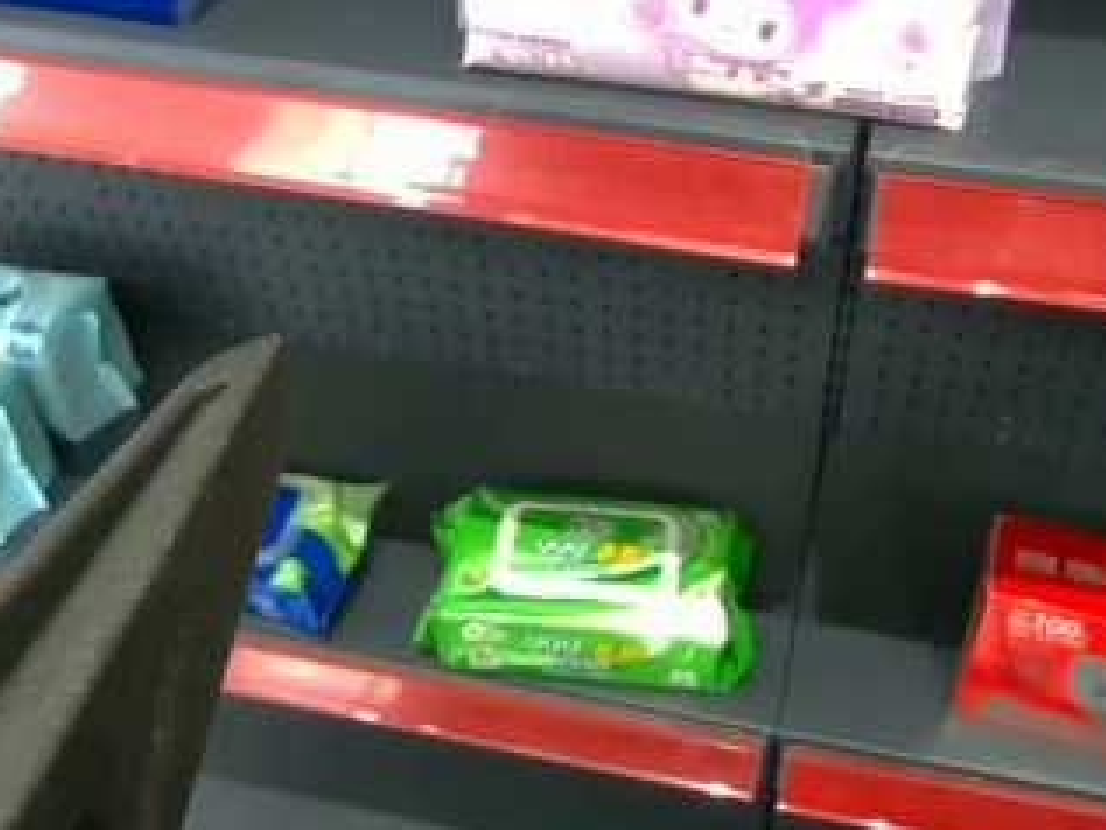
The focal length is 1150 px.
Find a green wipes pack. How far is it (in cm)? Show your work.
Position in the image: (589, 593)
Endpoints: (444, 575), (737, 602)
Size in pixels = √((737 - 444)² + (602 - 575)²) = 294 px
Actual size ≈ 17.3 cm
Distance = focal length × actual size / size in pixels = 1150 × 17.3 / 294 = 67.7 cm
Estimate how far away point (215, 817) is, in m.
0.993
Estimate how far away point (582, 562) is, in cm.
68.4
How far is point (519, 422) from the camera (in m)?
0.829
